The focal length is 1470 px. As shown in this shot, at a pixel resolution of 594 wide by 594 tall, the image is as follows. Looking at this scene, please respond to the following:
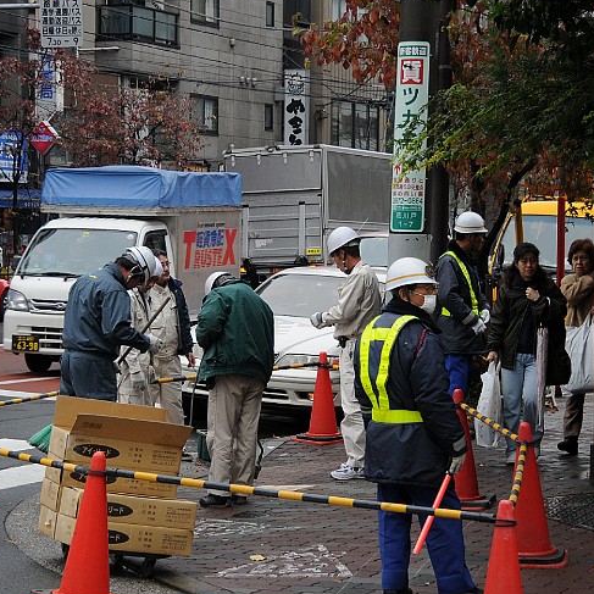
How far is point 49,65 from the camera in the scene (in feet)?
142

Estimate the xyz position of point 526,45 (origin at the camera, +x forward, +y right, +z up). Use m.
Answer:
(12.80, 1.98, 2.17)

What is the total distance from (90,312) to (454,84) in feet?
12.0

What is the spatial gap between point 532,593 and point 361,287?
439 centimetres

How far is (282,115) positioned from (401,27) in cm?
4513

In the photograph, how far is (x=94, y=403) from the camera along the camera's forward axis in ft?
30.4

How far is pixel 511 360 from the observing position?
12.4 m

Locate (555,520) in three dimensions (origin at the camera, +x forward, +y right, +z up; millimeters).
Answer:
(10534, 1853, -1600)

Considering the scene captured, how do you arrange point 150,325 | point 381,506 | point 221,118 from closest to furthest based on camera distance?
1. point 381,506
2. point 150,325
3. point 221,118

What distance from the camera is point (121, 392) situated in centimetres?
1309

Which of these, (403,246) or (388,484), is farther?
(403,246)

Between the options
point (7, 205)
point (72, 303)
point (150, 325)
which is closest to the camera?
point (72, 303)

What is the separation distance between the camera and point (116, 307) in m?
10.8

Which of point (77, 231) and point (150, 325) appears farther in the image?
point (77, 231)

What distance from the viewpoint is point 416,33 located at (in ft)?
40.3

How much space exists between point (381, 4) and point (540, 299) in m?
7.96

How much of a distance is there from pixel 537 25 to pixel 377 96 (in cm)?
5055

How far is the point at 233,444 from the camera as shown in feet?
36.8

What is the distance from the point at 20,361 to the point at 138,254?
1151cm

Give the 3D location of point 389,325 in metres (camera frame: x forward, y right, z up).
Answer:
(8.03, 0.51, -0.15)

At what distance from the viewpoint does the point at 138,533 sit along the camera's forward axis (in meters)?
8.74

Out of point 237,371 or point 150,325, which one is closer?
point 237,371

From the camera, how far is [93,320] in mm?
10819
